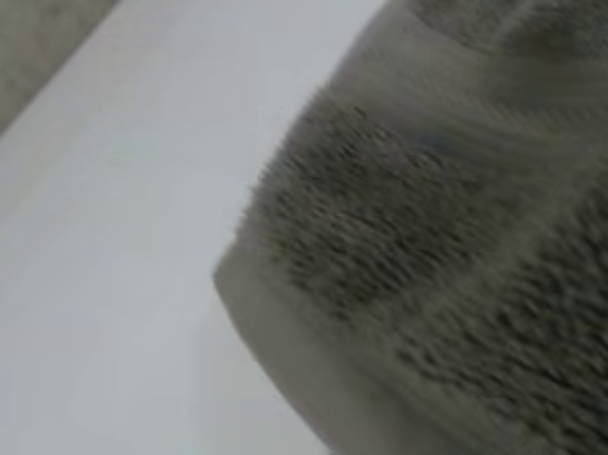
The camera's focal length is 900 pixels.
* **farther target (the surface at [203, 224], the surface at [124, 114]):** The surface at [124, 114]
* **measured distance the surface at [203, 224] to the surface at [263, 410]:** 0.109 m
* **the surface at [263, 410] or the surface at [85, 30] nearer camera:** The surface at [263, 410]
